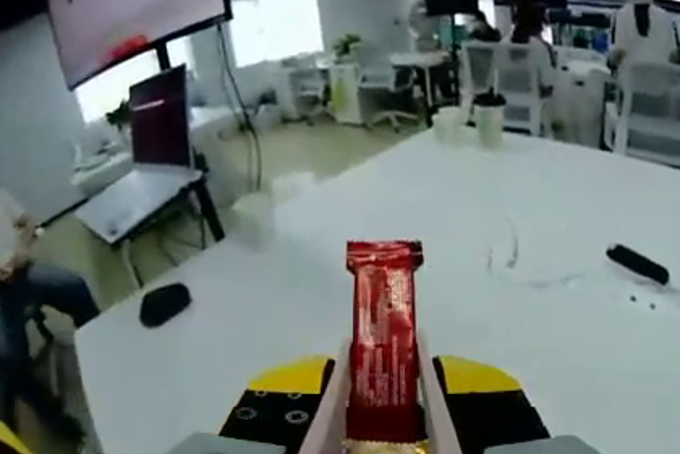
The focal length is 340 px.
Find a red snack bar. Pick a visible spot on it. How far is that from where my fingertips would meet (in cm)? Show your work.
Where the fingertips would meet: pixel (412, 341), depth ~ 12.8 cm
Red snack bar: pixel (384, 412), depth ~ 11.1 cm
Ahead = object depth - fingertip depth = 11.1 - 12.8 = -1.7 cm
Right of the fingertips ~ -1.1 cm
Down from the fingertips ~ 2.4 cm
Straight-line distance = sqrt(ahead**2 + right**2 + down**2) = sqrt((-1.7)**2 + (-1.1)**2 + 2.4**2) = 3.1 cm
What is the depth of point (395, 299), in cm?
13.9
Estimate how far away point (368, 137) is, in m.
3.620
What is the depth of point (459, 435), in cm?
6.4
